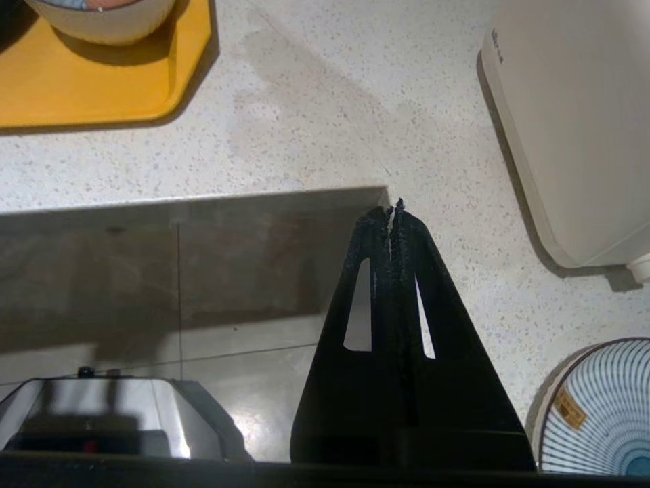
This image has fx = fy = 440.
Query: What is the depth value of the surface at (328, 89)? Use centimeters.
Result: around 36.0 cm
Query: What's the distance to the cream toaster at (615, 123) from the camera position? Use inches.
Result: around 9.4 in
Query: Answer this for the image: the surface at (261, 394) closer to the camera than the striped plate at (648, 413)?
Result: no
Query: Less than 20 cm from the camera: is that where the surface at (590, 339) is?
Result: no
